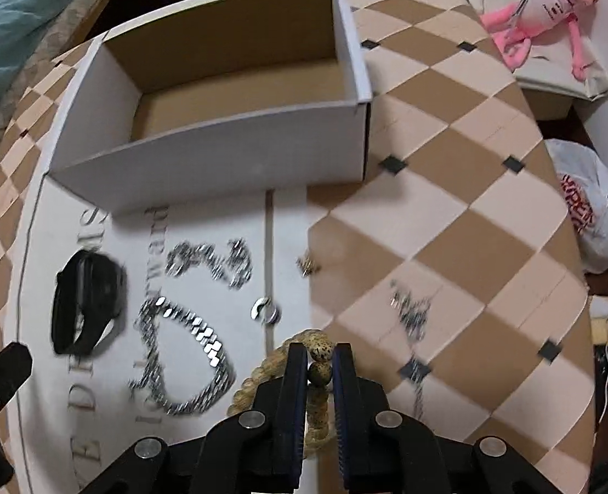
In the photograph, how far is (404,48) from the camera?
23.0 cm

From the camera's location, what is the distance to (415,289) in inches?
6.79

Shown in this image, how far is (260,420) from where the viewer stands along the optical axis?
2.89 inches

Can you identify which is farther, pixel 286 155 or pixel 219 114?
pixel 219 114

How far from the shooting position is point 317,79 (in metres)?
0.225

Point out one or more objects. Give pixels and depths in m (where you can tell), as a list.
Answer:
- tan beaded bracelet (321,352)
- plastic bag (589,207): 0.421 m
- open white cardboard box (222,169): 0.175 m
- black wristband (85,303): 0.165 m
- pink plush toy (545,15)
- small ring (266,311)

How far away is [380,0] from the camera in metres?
0.256

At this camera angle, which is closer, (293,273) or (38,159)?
(293,273)

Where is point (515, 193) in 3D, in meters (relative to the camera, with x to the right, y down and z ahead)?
(0.132, -0.035, 0.180)

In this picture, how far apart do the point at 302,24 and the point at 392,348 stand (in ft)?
0.716

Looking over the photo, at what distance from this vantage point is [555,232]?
16.9 cm

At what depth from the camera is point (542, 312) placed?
0.156 meters

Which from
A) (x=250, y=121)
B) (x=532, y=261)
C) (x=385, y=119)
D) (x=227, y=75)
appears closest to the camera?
(x=250, y=121)

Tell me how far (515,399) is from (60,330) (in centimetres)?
28.6

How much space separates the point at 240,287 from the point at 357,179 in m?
0.091

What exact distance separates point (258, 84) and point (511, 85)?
19.7 centimetres

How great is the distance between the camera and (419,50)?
227 millimetres

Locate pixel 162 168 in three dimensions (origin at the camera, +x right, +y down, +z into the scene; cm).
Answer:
(-7.6, -4.3, 16.7)
